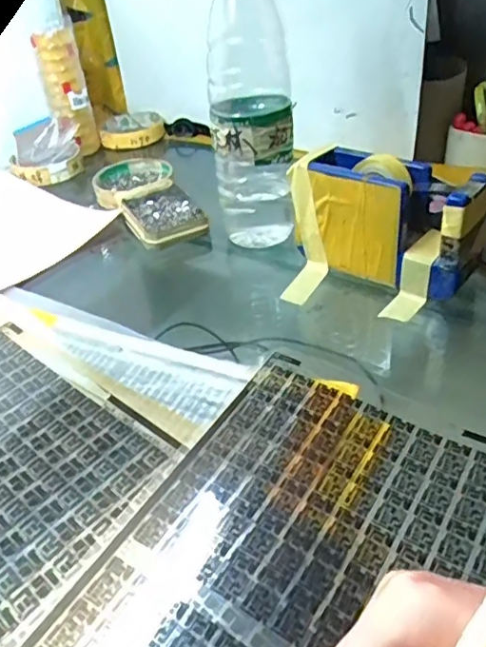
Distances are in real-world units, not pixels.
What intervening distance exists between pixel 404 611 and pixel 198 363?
0.213 metres

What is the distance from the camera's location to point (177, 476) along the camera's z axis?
0.976 feet

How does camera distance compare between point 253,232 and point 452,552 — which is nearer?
point 452,552

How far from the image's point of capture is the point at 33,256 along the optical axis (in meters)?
0.510

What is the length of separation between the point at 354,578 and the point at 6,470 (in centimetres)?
18.7

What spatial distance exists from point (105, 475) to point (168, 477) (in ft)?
0.113

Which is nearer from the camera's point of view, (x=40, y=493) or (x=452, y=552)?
(x=452, y=552)

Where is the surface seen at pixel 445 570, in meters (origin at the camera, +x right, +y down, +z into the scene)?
(0.087, 0.106, 0.257)

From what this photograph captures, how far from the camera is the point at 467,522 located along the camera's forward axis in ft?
0.890

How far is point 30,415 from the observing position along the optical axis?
1.132ft

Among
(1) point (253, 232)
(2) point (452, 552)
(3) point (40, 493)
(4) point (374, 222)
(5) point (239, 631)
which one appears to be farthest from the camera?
(1) point (253, 232)

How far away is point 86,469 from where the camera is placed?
0.308 m

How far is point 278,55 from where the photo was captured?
1.430 ft

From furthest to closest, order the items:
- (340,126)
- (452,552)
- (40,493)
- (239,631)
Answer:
(340,126), (40,493), (452,552), (239,631)

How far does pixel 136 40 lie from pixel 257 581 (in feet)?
2.287

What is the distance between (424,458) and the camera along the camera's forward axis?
0.986 ft

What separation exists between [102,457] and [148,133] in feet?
1.761

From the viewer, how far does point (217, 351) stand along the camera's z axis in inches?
24.78

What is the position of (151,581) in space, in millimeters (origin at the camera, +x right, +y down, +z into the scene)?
(-39, 111, 254)

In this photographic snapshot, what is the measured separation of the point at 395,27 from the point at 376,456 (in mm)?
417

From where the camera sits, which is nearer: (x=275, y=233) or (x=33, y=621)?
(x=33, y=621)

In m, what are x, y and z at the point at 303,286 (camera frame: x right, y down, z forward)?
(0.047, -0.029, 0.448)

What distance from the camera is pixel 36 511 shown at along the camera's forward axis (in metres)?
0.290
